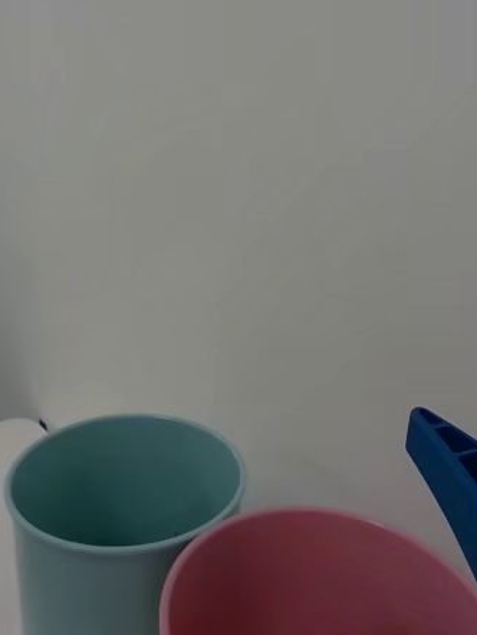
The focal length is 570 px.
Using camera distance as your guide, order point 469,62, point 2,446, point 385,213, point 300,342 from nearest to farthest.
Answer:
point 469,62
point 385,213
point 300,342
point 2,446

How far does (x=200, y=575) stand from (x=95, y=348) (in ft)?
1.45

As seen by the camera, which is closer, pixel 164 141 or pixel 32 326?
pixel 164 141

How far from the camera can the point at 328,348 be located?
1.488 ft

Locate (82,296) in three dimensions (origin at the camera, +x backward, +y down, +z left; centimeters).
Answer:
(-72.3, -2.7, 20.2)

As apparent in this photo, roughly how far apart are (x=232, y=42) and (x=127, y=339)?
0.35 metres

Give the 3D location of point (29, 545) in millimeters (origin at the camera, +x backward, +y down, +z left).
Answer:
(-343, 138, 127)

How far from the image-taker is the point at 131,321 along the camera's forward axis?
651 millimetres

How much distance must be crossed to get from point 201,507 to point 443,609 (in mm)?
202

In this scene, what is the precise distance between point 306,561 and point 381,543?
4.8 cm

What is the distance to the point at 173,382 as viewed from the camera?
0.62 metres

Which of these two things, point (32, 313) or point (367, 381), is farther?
point (32, 313)

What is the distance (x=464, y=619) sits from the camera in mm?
308

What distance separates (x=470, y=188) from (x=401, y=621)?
0.843 ft

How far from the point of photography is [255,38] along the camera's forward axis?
44.1 centimetres

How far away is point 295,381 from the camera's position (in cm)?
48.6

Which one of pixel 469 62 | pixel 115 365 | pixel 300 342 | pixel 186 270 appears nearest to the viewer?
pixel 469 62

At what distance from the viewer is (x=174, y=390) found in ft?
2.02

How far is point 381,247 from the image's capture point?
0.40m

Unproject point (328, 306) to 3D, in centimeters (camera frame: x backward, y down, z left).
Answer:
(-44.5, -0.9, -6.9)

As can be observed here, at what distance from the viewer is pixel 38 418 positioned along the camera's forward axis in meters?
0.90

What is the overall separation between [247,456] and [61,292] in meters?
0.37

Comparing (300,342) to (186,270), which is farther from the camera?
(186,270)
